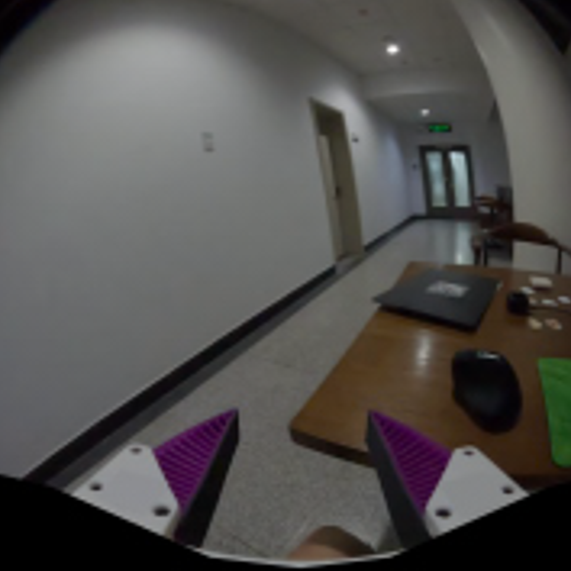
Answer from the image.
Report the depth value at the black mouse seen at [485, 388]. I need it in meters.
0.23 m, roughly.
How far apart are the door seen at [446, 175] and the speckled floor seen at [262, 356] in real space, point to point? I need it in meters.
approx 6.23 m
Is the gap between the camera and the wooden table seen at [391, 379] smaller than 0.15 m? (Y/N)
N.
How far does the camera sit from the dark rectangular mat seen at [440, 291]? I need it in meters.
Approximately 0.57 m.
